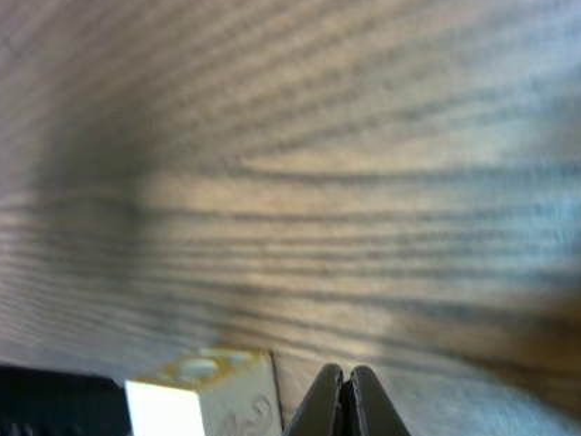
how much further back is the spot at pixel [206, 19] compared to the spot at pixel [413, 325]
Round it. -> roughly 3 centimeters
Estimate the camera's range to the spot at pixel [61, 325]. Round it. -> roughly 21 centimeters
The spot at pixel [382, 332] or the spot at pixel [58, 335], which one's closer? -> the spot at pixel [382, 332]
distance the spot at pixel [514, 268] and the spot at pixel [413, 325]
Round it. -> roughly 3 centimeters
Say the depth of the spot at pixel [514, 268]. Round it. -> roughly 9 centimeters
